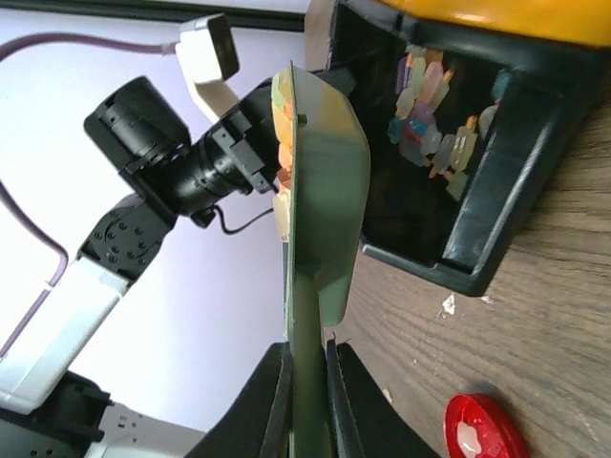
The 3D distance between the spot at (524, 173) and the spot at (556, 343) comes to four inches.
From the lens, the spot at (408, 295) is about thirteen inches away.
In camera coordinates, the spot at (424, 148) has a depth of ten inches.
